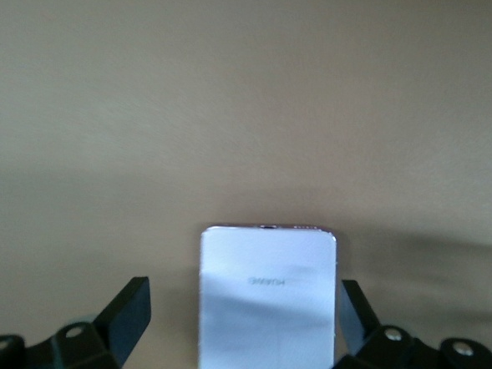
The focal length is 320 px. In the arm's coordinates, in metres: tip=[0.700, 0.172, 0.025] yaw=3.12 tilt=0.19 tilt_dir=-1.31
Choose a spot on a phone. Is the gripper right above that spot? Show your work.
Phone: pixel (266, 316)
Spot straight below the gripper: (251, 278)
Gap right in the picture ≈ 0.008 m
Gap up in the picture ≈ -0.022 m
Picture right, in the arm's axes = (cos(yaw), sin(yaw)) = (cos(3.12), sin(3.12)) = (-1.000, 0.022)
Picture up, in the arm's axes = (-sin(yaw), cos(yaw)) = (-0.022, -1.000)
Move = gap right × picture right + gap up × picture up = 0.008 × (-1.000, 0.022) + (-0.022) × (-0.022, -1.000) = (-0.008, 0.022) m
New position = tip + move = (0.700, 0.172) + (-0.008, 0.022) = (0.692, 0.194) m
Length of the move = √((-0.008)² + 0.022²) = 0.023 m
Lined up (within 0.02 m)? 0.023 ≥ 0.02, so no
